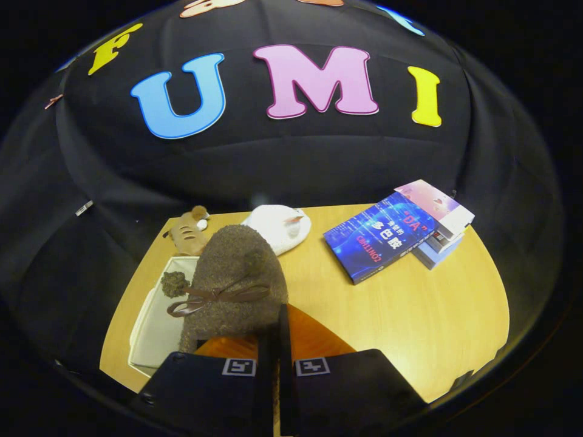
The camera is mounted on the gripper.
Prompt: closer one? the spot @ (156, 328) / the white shoe @ (280, 227)
Response: the spot @ (156, 328)

Prompt: Find the depth of the point at (248, 332).
Response: 3.8in

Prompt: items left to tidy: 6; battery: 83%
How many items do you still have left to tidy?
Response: 6 items

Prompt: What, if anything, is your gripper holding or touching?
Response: It appears to be holding a fuzzy dark brown slipper-like item with a bow on it.

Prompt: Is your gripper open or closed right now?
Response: My gripper looks closed, with its two fingers brought together.

Prompt: Estimate how far from the lens the small plush toy @ (188, 233) is.
Response: 21.6in

Prompt: Of the brown shoe @ (234, 285) and the wooden table @ (429, 315), which lies nearer to the camera?
Response: the brown shoe

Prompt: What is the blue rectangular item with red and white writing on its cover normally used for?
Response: It looks like a book, which is normally used for reading.

